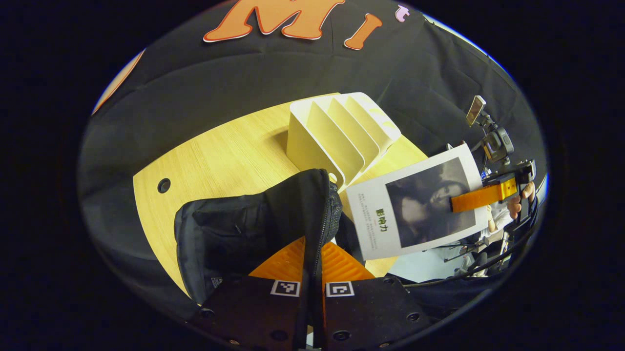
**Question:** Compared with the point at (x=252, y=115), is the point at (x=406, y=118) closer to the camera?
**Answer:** no

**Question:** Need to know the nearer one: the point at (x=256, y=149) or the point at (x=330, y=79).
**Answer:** the point at (x=256, y=149)

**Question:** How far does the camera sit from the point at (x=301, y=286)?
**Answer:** 6.5 centimetres

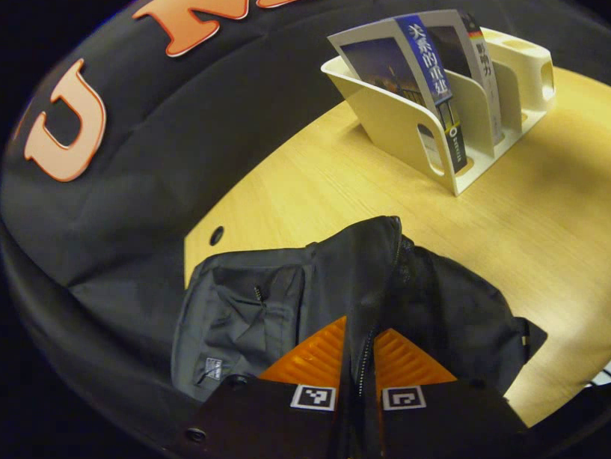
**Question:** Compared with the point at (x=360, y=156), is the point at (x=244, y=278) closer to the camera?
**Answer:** yes

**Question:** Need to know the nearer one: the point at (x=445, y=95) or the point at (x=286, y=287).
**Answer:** the point at (x=445, y=95)

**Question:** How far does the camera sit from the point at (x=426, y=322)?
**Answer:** 16.1 centimetres

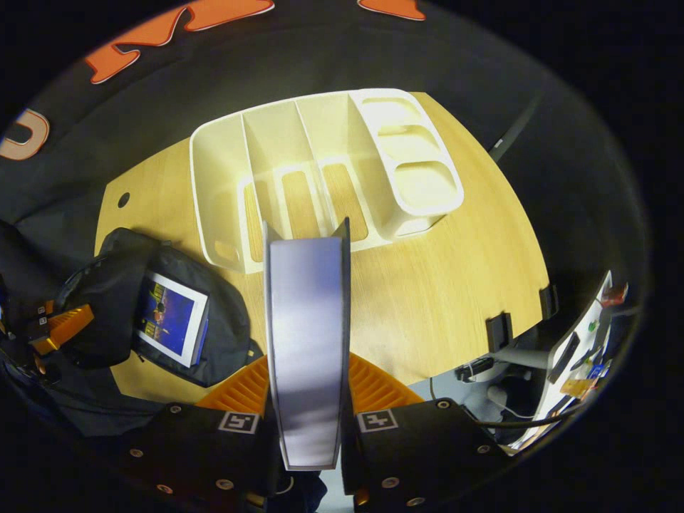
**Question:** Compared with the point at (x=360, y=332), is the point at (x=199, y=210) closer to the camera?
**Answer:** yes

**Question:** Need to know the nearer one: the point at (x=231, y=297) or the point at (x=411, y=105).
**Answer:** the point at (x=411, y=105)

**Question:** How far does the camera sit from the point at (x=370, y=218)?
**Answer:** 38.5 centimetres

